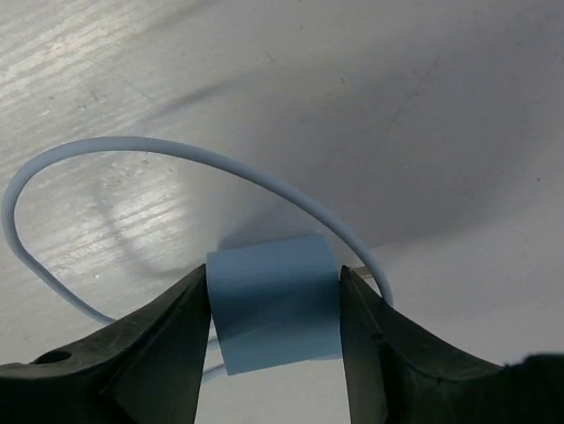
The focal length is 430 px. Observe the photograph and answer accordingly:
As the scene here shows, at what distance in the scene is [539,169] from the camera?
0.151 m

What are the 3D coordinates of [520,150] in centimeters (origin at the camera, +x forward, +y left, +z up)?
(14.8, -8.3, 2.1)

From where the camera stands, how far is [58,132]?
0.140 m

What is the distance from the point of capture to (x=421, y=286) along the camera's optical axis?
170 millimetres

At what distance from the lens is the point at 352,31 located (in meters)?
0.131

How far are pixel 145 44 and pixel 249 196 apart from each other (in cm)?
5.7

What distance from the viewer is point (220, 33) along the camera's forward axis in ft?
0.425

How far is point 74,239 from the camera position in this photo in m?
0.156

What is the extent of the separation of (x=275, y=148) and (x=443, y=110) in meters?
0.057

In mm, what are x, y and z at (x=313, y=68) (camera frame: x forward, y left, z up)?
(135, -10, 44)

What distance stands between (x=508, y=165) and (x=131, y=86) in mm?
129

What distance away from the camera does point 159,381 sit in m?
0.090

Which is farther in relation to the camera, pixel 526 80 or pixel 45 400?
pixel 526 80

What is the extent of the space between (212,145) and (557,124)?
117 mm

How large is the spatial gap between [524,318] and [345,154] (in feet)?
0.359

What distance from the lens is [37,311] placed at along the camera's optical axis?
0.169 meters

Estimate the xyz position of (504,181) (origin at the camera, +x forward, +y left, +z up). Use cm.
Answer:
(15.3, -7.9, 1.1)

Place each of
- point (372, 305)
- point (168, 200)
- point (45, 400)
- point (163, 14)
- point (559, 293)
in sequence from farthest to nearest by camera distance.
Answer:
point (559, 293)
point (168, 200)
point (163, 14)
point (372, 305)
point (45, 400)

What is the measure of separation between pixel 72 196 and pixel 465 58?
0.137 m

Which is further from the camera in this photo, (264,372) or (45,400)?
(264,372)

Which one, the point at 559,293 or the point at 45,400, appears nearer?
the point at 45,400

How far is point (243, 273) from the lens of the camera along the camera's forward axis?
0.453 feet

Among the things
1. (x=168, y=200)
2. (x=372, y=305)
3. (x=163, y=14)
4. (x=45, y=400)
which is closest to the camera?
(x=45, y=400)
